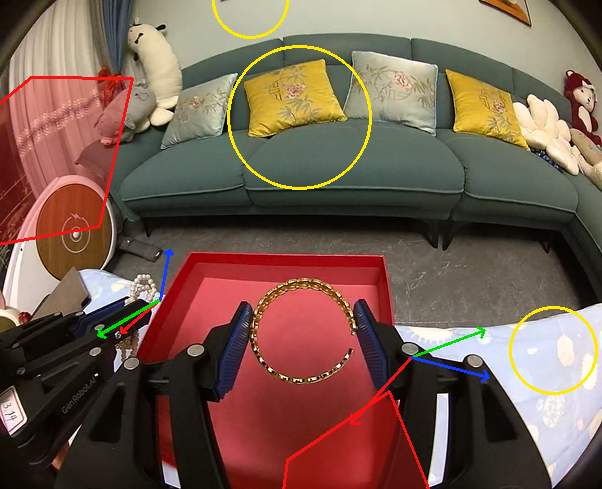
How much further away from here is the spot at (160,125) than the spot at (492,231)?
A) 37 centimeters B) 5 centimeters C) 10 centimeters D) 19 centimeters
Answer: D
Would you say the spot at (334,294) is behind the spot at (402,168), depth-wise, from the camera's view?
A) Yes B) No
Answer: B
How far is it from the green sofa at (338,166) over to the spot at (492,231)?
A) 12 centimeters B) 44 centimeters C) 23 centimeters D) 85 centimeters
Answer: D
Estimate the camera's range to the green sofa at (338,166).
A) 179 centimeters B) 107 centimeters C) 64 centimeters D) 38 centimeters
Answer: C
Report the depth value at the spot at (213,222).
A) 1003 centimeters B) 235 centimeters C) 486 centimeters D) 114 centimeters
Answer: D
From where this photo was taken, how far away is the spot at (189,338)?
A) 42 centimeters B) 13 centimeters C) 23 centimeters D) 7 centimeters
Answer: C
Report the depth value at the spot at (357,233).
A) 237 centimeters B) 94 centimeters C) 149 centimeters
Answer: B
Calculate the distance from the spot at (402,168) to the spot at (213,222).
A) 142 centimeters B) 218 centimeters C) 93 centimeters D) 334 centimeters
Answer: C
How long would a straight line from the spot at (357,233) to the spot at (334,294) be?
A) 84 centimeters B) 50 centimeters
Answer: A
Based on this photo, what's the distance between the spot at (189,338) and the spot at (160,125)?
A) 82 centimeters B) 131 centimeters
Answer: B
